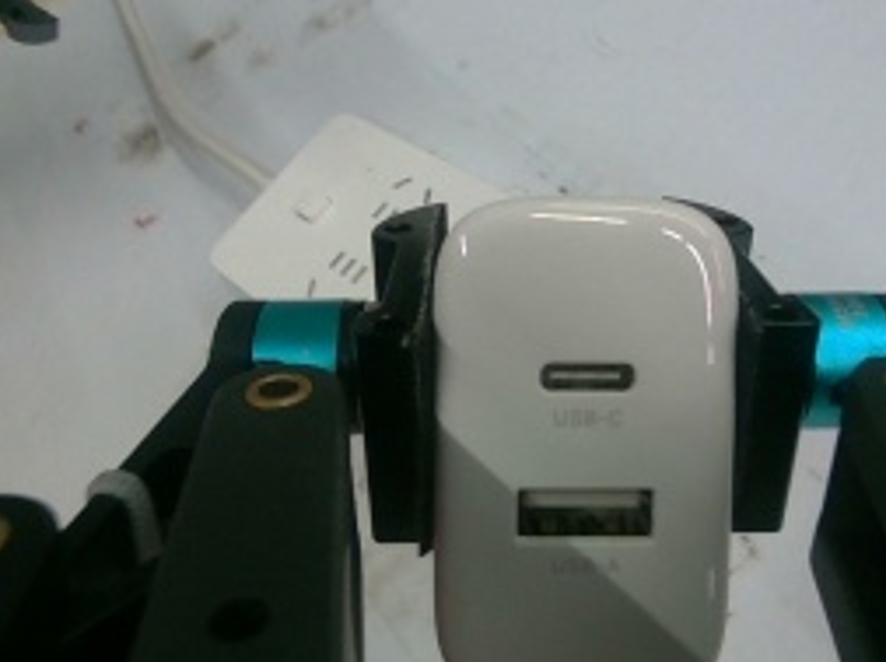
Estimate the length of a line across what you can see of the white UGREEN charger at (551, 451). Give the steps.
Actual span ≈ 3.3 cm
Edges: (439, 451), (730, 451)
Span in pixels = 730 - 439 = 291 px
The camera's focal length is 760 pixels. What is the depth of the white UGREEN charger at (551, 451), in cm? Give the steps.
Depth = focal length · actual span / span in pixels = 760 · 3.3 / 291 = 8.6 cm
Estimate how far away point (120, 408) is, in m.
0.320
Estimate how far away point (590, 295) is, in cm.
8.6
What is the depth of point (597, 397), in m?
0.087
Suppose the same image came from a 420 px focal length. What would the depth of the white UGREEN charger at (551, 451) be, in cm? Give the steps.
Depth = focal length · actual span / span in pixels = 420 · 3.3 / 291 = 4.8 cm
